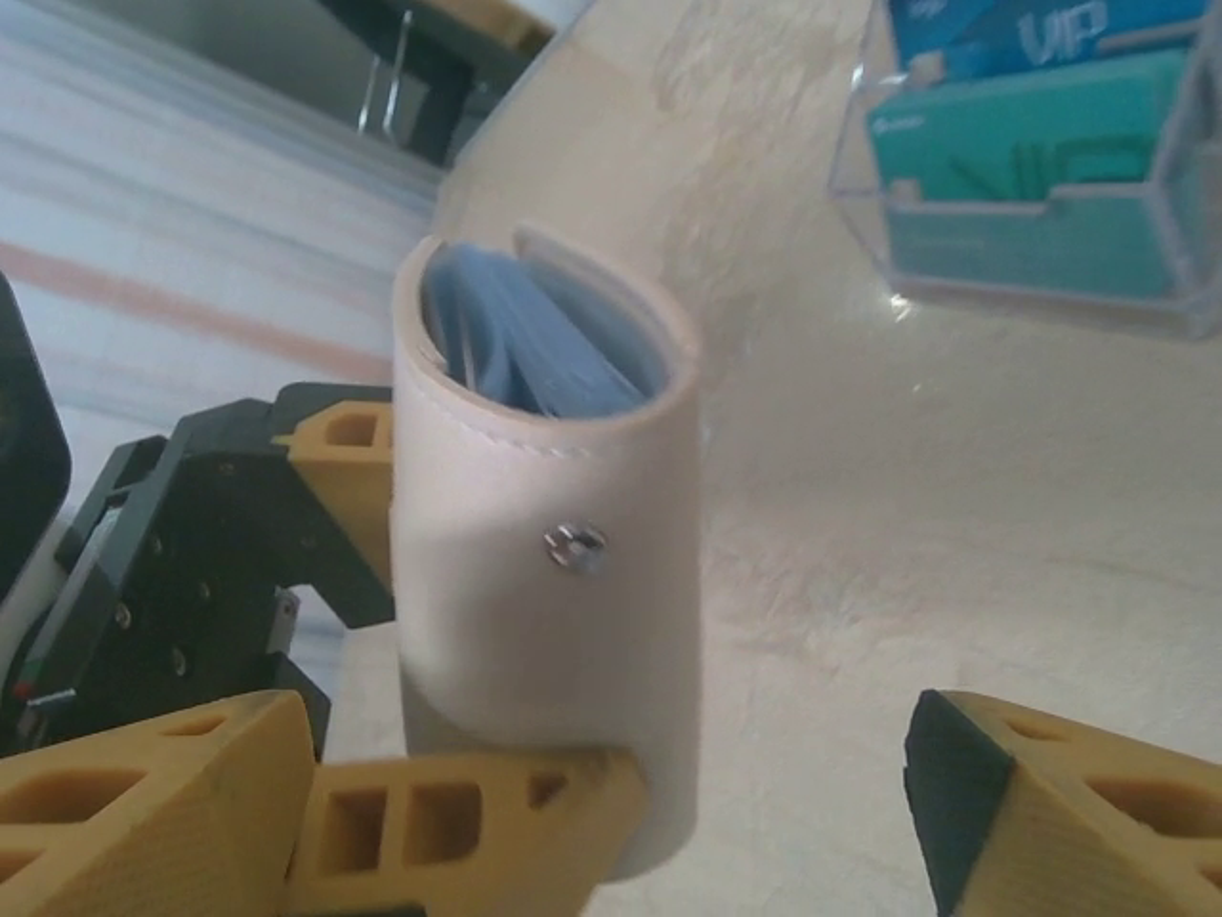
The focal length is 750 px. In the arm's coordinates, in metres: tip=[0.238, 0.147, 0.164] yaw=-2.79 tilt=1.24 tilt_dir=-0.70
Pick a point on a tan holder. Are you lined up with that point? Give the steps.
Tan holder: pixel (545, 575)
Spot straight below the gripper: (1165, 787)
Gap right in the image ~ 0.008 m (measured parallel to the ground, though from here the point appears left of the landing spot)
Gap up in the image ~ 0.014 m
Image right, in the arm's axes = (cos(yaw), sin(yaw)) = (cos(-2.79), sin(-2.79)) = (-0.939, -0.344)
Image up, in the arm's axes = (-sin(yaw), cos(yaw)) = (0.344, -0.939)
Move = gap right * image right + gap up * image up = 0.008 * (-0.939, -0.344) + 0.014 * (0.344, -0.939) = (-0.003, -0.016) m
Goal = tip + move = (0.238, 0.147) + (-0.003, -0.016) = (0.235, 0.131) m
Distance to move = sqrt((-0.003)**2 + (-0.016)**2) = 0.016 m
Lined up (within 0.02 m)? 0.016 < 0.02, so yes
